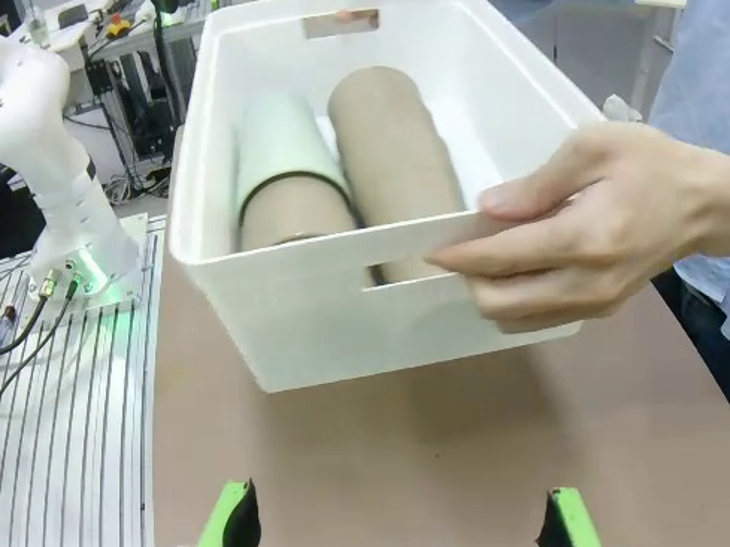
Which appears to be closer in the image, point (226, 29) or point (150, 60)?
point (226, 29)

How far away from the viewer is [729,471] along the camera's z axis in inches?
16.65

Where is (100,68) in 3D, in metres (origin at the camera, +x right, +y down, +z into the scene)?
(-1.151, -0.928, 2.050)

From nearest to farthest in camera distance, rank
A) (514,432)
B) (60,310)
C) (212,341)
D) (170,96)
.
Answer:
(514,432), (212,341), (60,310), (170,96)

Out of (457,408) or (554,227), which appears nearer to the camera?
(554,227)

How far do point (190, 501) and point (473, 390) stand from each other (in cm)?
29.9

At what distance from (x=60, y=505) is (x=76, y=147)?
527mm

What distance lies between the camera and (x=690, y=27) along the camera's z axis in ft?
1.643

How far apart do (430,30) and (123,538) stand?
26.90 inches

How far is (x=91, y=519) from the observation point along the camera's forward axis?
1.886 feet

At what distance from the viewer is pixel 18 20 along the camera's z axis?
292.5 centimetres

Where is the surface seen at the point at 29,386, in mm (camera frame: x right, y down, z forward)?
(-540, 169, 729)

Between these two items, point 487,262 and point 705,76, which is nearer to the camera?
point 487,262

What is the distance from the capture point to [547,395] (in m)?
0.511

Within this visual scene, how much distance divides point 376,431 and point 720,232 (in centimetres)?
36.1

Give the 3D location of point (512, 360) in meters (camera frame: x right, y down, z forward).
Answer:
(0.156, 0.090, 0.544)

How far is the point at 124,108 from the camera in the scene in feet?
7.292

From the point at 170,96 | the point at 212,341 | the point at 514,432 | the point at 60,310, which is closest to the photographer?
the point at 514,432

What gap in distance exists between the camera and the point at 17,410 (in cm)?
69.7

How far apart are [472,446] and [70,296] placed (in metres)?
0.685

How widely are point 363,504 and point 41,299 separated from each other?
655 mm

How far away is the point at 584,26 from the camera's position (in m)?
3.812

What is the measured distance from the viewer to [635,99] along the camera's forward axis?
7.442 feet
